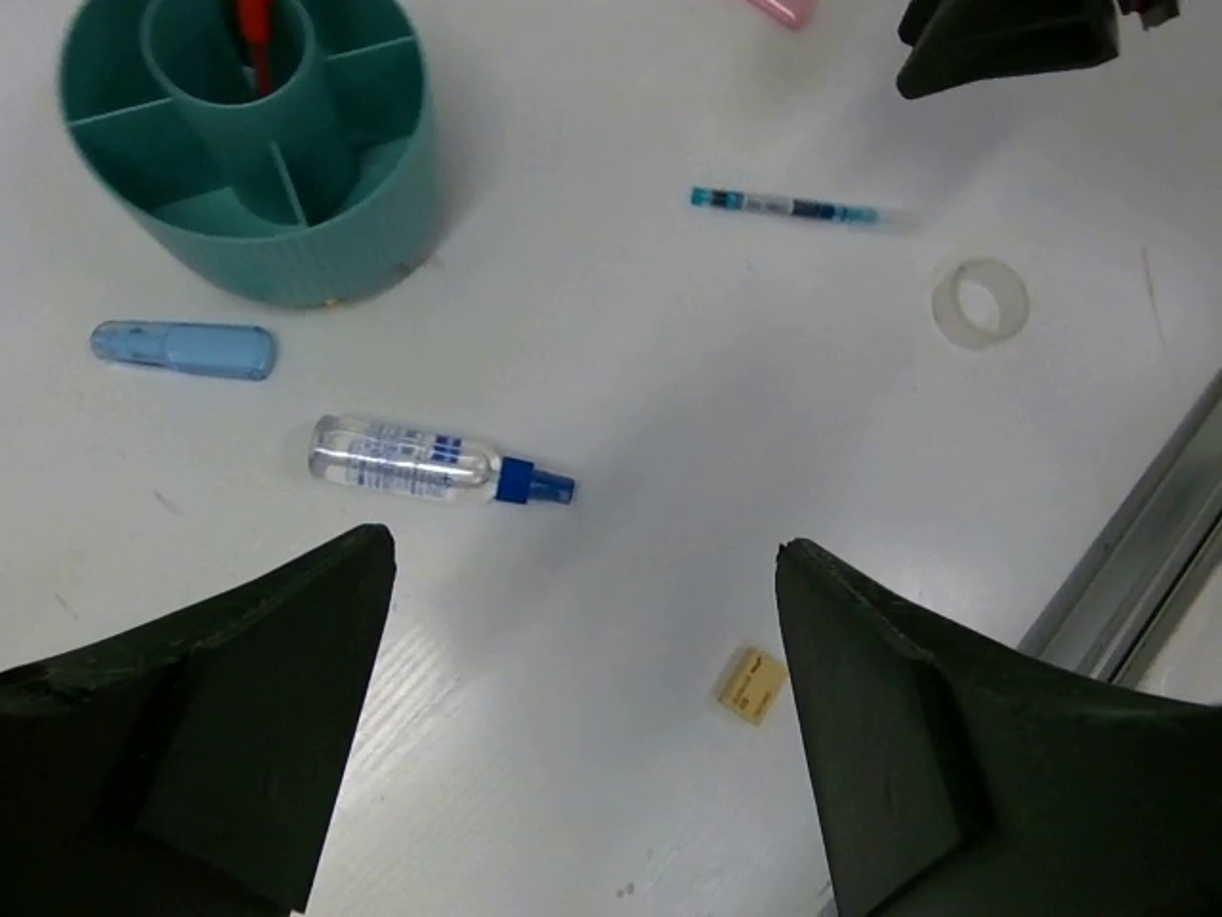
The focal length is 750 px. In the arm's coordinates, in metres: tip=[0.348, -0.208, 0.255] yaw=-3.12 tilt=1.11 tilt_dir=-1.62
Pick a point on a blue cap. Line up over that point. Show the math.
Blue cap: pixel (516, 480)
Spot straight below the gripper: (537, 603)
Offset right in the image ≈ -0.013 m
Offset up in the image ≈ 0.058 m
Image right, in the arm's axes = (cos(yaw), sin(yaw)) = (cos(-3.12), sin(-3.12)) = (-1.000, -0.022)
Image up, in the arm's axes = (-sin(yaw), cos(yaw)) = (0.022, -1.000)
Move = offset right * image right + offset up * image up = -0.013 * (-1.000, -0.022) + 0.058 * (0.022, -1.000) = (0.014, -0.058) m
New position = tip + move = (0.348, -0.208) + (0.014, -0.058) = (0.362, -0.266) m
Length of the move = sqrt(0.014^2 + (-0.058)^2) = 0.060 m
Already lined up (within 0.02 m)? 0.060 >= 0.02, so no
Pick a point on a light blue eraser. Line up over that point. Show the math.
Light blue eraser: pixel (184, 348)
Spot straight below the gripper: (537, 603)
Offset right in the image ≈ -0.178 m
Offset up in the image ≈ 0.121 m
Image right, in the arm's axes = (cos(yaw), sin(yaw)) = (cos(-3.12), sin(-3.12)) = (-1.000, -0.022)
Image up, in the arm's axes = (-sin(yaw), cos(yaw)) = (0.022, -1.000)
Move = offset right * image right + offset up * image up = -0.178 * (-1.000, -0.022) + 0.121 * (0.022, -1.000) = (0.181, -0.117) m
New position = tip + move = (0.348, -0.208) + (0.181, -0.117) = (0.529, -0.325) m
Length of the move = sqrt(0.181^2 + (-0.117)^2) = 0.216 m
Already lined up (within 0.02 m)? 0.216 >= 0.02, so no
